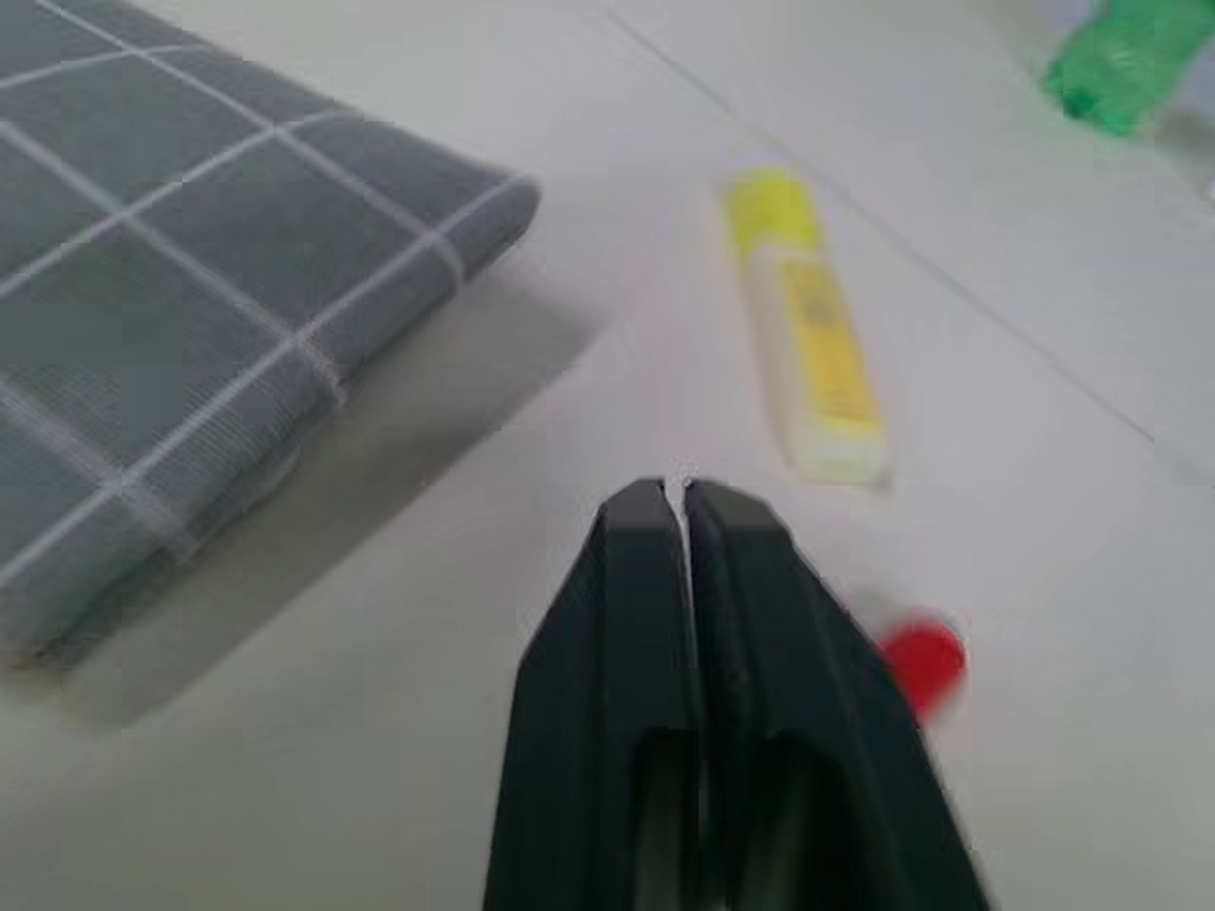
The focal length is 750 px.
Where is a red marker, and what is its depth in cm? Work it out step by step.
Location: (923, 659)
Opposite edges: (906, 621), (948, 697)
Size in pixels = sqrt((948 - 906)^2 + (697 - 621)^2) = 87 px
Real size ≈ 1.6 cm
Depth = focal length * real size / size in pixels = 750 * 1.6 / 87 = 13.8 cm
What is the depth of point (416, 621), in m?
0.134
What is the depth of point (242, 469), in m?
0.124
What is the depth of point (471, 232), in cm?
16.5
